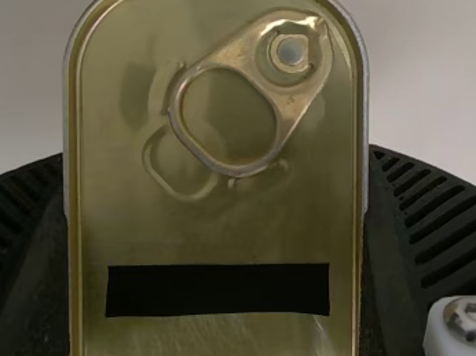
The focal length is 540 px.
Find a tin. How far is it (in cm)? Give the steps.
Location: (222, 224)
Edge pixels: (68, 217), (363, 217)
Size in the image = 363 - 68 = 295 px
True size ≈ 5.2 cm
Depth = focal length × true size / size in the image = 540 × 5.2 / 295 = 9.5 cm
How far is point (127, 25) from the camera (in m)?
0.09
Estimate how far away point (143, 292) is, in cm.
9.4
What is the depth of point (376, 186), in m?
0.10
